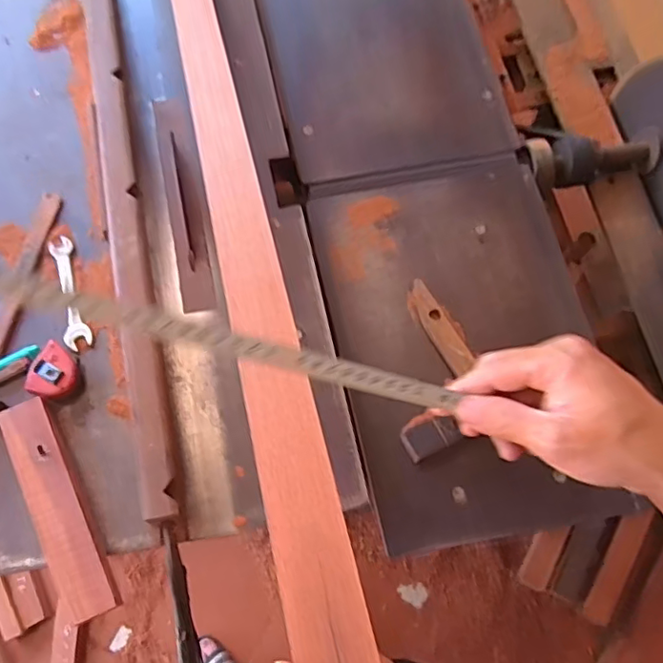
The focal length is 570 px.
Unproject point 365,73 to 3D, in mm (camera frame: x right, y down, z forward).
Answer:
(43, -385, 933)

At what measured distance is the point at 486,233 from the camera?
828 mm

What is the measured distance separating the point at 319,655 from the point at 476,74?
33.97 inches

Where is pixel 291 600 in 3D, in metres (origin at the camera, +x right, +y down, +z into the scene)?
(-0.027, 0.176, 0.353)

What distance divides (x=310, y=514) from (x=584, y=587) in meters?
1.186

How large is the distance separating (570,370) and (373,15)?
2.820 ft

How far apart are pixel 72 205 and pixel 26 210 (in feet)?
0.209

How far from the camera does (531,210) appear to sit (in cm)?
84.5

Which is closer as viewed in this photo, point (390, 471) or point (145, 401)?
point (145, 401)

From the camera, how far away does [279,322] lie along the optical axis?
48.1 cm

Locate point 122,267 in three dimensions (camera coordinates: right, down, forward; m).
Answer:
(-0.261, -0.077, 0.689)

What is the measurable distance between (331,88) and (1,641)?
4.382ft

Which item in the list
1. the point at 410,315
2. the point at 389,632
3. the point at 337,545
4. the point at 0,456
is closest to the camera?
the point at 337,545

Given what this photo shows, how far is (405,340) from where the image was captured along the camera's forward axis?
757mm

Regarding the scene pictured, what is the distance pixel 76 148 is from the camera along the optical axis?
0.798m

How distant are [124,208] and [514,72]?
818mm

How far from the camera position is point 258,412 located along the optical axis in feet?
1.423

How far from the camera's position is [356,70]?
3.044ft

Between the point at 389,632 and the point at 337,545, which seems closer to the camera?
the point at 337,545

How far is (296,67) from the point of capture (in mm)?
902

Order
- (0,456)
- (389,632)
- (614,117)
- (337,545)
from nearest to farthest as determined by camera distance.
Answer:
(337,545) < (0,456) < (614,117) < (389,632)

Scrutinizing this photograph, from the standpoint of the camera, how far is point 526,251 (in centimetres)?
82.4

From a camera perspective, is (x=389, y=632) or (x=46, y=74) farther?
(x=389, y=632)
